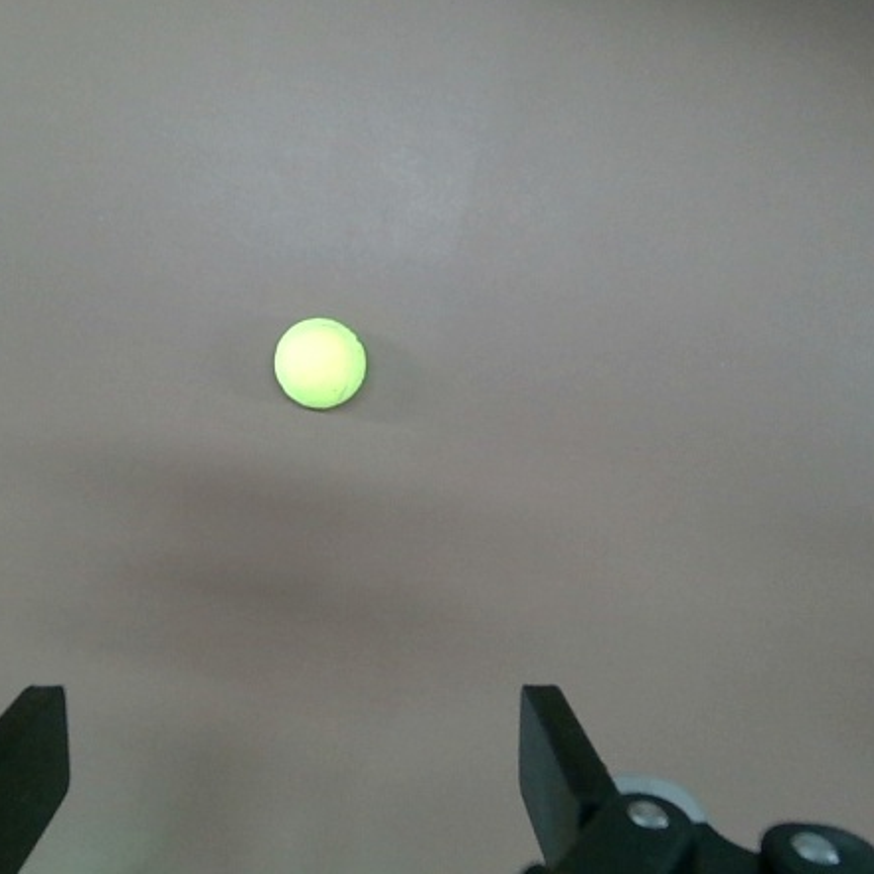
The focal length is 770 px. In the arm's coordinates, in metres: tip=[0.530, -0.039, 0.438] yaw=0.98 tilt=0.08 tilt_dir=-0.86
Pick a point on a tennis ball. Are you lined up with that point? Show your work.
Tennis ball: at (319, 364)
Where the gripper would land: (341, 402)
Gap right in the picture ≈ -0.015 m
Gap up in the picture ≈ 0.030 m
Picture right, in the arm's axes = (cos(yaw), sin(yaw)) = (cos(0.98), sin(0.98)) = (0.557, 0.830)
Picture up, in the arm's axes = (-sin(yaw), cos(yaw)) = (-0.830, 0.557)
Move = gap right × picture right + gap up × picture up = -0.015 × (0.557, 0.830) + 0.030 × (-0.830, 0.557) = (-0.033, 0.004) m
New position = tip + move = (0.530, -0.039) + (-0.033, 0.004) = (0.497, -0.035) m
Distance to move = √((-0.033)² + 0.004²) = 0.033 m
Lined up (within 0.02 m)? 0.033 ≥ 0.02, so no
